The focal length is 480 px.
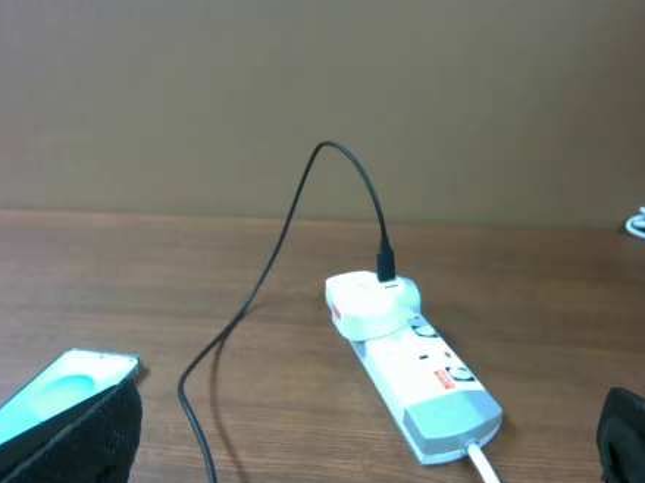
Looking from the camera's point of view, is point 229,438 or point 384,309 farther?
point 384,309

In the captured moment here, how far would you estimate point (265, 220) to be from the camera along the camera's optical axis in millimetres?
662

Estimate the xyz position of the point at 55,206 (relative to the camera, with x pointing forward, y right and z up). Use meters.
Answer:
(0.716, -0.378, 0.051)

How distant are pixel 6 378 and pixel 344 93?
0.44m

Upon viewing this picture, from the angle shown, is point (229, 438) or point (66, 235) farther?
point (66, 235)

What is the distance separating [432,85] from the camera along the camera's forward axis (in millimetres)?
566

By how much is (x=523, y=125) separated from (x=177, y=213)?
1.583 ft

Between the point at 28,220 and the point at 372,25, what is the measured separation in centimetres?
51.9

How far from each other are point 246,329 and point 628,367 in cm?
32.8

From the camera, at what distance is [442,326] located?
0.43 metres

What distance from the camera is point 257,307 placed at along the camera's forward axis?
1.542ft

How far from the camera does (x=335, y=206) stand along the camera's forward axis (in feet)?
2.15

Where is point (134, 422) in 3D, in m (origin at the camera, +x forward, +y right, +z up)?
(0.098, -0.037, -0.036)

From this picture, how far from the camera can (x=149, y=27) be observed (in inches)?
23.00

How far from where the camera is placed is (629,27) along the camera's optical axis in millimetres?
505

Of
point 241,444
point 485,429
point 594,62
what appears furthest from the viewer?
point 594,62

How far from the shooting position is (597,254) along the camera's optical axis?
55.1 cm

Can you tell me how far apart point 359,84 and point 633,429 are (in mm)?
549

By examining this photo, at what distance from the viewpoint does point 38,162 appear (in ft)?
2.25

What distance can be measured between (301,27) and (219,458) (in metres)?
0.46

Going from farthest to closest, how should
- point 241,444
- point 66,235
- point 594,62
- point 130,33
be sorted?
point 66,235 → point 130,33 → point 594,62 → point 241,444

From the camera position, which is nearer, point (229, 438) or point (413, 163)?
point (229, 438)

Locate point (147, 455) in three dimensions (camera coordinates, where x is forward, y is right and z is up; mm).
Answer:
(318, -111, -138)
